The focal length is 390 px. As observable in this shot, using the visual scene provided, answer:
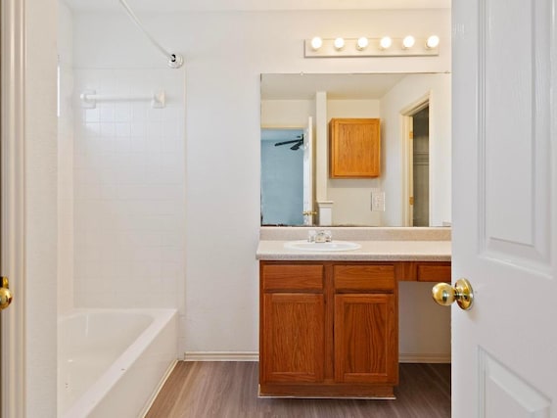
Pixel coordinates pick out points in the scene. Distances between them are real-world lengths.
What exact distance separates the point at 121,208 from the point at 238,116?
1.04 meters

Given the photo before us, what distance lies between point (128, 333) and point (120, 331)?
0.06 m

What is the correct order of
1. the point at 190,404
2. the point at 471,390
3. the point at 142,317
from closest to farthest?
the point at 471,390
the point at 190,404
the point at 142,317

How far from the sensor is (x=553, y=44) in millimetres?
579

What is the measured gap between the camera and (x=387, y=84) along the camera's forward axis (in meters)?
2.70

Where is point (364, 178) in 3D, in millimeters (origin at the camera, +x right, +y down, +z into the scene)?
(592, -210, 2712)

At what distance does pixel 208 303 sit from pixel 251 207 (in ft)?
2.44

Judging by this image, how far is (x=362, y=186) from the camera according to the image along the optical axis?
2.71 metres

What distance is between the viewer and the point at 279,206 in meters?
2.73

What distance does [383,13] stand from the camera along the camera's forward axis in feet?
8.88

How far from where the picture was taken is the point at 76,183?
2694mm

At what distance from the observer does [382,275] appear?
213 centimetres

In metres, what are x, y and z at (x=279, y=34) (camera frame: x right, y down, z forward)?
(0.01, -1.21, 2.72)

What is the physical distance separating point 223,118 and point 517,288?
2.33m

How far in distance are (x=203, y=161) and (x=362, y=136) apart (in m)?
1.12

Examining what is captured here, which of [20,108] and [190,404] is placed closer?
[20,108]

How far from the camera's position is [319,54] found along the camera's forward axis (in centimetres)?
270

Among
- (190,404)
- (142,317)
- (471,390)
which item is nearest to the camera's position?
(471,390)

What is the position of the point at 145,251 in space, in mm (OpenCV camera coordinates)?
(-935, 295, 2718)

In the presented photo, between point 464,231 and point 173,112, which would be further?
point 173,112

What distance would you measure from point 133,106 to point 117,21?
60 cm

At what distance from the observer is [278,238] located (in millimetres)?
2722

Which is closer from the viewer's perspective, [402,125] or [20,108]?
[20,108]
